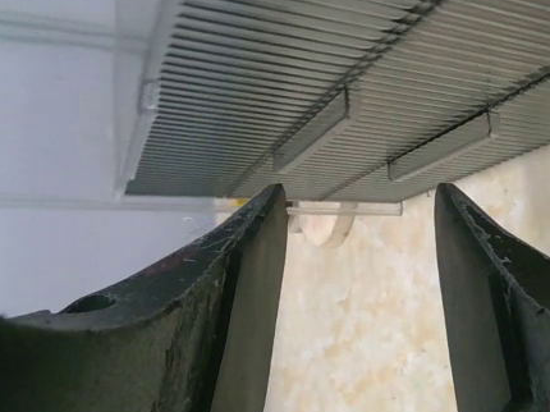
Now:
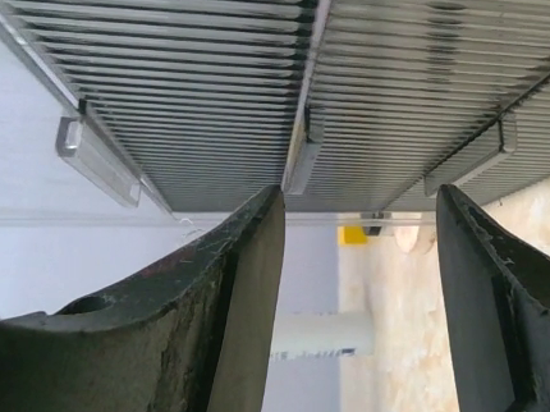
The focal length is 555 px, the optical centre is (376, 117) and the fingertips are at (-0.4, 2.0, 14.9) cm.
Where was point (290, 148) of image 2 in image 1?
[302, 130]
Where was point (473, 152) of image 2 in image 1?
[448, 141]
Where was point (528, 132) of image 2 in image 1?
[503, 124]
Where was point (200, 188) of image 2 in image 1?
[170, 170]
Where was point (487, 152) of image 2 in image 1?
[468, 140]
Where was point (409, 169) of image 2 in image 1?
[386, 154]
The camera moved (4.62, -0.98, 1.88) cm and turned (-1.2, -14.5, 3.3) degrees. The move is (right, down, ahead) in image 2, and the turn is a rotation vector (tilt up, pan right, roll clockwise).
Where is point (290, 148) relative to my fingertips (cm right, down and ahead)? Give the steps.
Match in image 1: (302, 130)
Lens distortion: small
Corrected for the turn = (302, 130) rotated by (1.2, 14.5, -3.3) degrees = (444, 118)
Shift in x = 444 − 290 = 154 px
Pixels from centre = 444 − 376 = 68 px
Depth = (focal length × move right − pixels from centre × move ahead) / shift = (555 × 4.62 − 68 × 1.88) / 154 = (2564.1 − 127.84) / 154 = 2436.26 / 154 = 15.8 cm
Right of the camera = (x − centre x) × depth / focal length = (290 − 376) × 15.8 / 555 = -2.4 cm
Down from the camera = (y − centre y) × depth / focal length = (148 − 117) × 15.8 / 555 = 0.9 cm
From the fingertips = (right, down, depth) − fingertips = (-2.4, 0.9, 15.8) − (-0.4, 2.0, 14.9) = (-2.0, -1.1, 0.9) cm
Is that point where the fingertips would close? maybe
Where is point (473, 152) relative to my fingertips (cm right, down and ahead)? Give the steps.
Match in image 1: (448, 141)
Lens distortion: small
Corrected for the turn = (448, 141) rotated by (1.2, 14.5, -3.3) degrees = (600, 122)
Shift in x = 600 − 473 = 127 px
Pixels from centre = 600 − 376 = 224 px
Depth = (focal length × move right − pixels from centre × move ahead) / shift = (555 × 4.62 − 224 × 1.88) / 127 = (2564.1 − 421.12) / 127 = 2142.98 / 127 = 16.9 cm
Right of the camera = (x − centre x) × depth / focal length = (473 − 376) × 16.9 / 555 = 3.0 cm
Down from the camera = (y − centre y) × depth / focal length = (152 − 117) × 16.9 / 555 = 1.1 cm
From the fingertips = (right, down, depth) − fingertips = (3.0, 1.1, 16.9) − (-0.4, 2.0, 14.9) = (3.4, -0.9, 2.0) cm
Is that point where the fingertips would close? no
